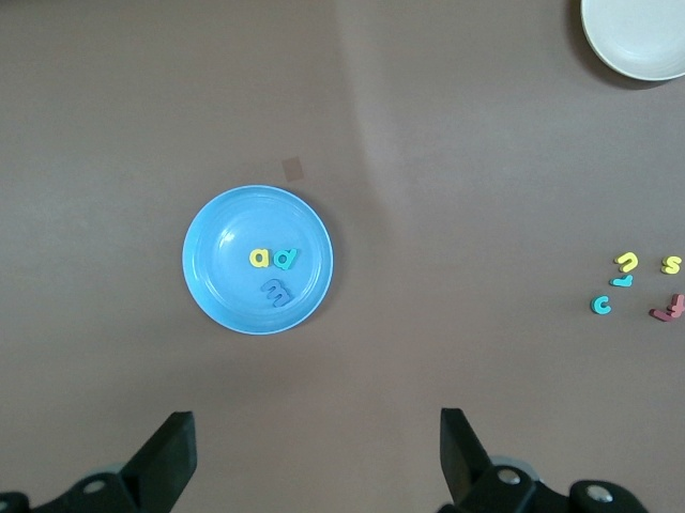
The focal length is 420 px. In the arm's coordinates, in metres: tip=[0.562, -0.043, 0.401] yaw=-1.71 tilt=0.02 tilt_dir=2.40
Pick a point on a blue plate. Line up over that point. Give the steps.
Blue plate: at (215, 289)
Going straight down, the gripper lands at: (341, 276)
Gap right in the picture ≈ -0.171 m
Gap up in the picture ≈ -0.014 m
Picture right, in the arm's axes = (cos(yaw), sin(yaw)) = (cos(-1.71), sin(-1.71)) = (-0.139, -0.990)
Picture up, in the arm's axes = (-sin(yaw), cos(yaw)) = (0.990, -0.139)
Move = gap right × picture right + gap up × picture up = -0.171 × (-0.139, -0.990) + (-0.014) × (0.990, -0.139) = (0.010, 0.171) m
Goal = tip + move = (0.562, -0.043) + (0.010, 0.171) = (0.572, 0.128) m
Length of the move = √(0.010² + 0.171²) = 0.171 m
Lined up to begin with (within 0.02 m)? 0.171 ≥ 0.02, so no
